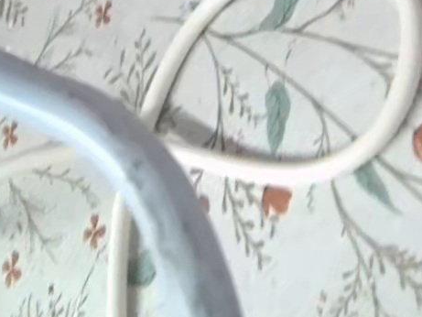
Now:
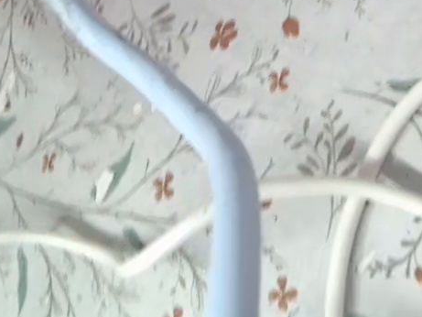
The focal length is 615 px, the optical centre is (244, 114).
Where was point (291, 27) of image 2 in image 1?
out of view
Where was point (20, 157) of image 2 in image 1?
out of view
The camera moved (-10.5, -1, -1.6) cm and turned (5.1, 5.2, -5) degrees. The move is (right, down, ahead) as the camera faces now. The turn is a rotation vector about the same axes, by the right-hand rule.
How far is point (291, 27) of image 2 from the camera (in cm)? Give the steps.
Match in image 1: out of view, so can't triangulate
Depth ≈ 30.5 cm
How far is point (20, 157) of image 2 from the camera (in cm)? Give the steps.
Match in image 1: out of view, so can't triangulate
Depth ≈ 37.2 cm
